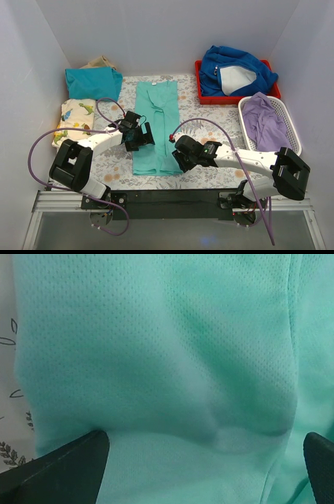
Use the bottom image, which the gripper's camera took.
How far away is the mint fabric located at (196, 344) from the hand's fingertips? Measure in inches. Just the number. 1.7
